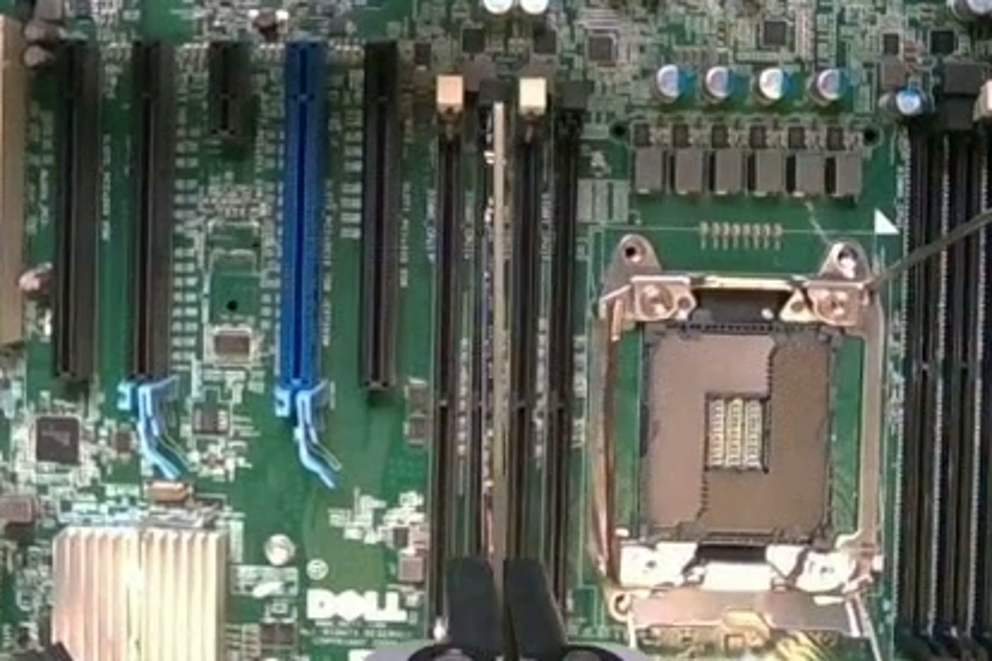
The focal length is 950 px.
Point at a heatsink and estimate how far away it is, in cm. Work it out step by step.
Position in the image: (137, 597)
Endpoints: (51, 610), (224, 610)
Apparent size = 224 - 51 = 173 px
Real size ~ 4.6 cm
Depth = focal length * real size / apparent size = 950 * 4.6 / 173 = 25.3 cm
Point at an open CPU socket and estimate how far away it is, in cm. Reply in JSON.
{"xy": [741, 429], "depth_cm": 25.1}
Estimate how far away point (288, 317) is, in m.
0.247
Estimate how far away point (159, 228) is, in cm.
25.3
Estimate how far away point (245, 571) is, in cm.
25.6
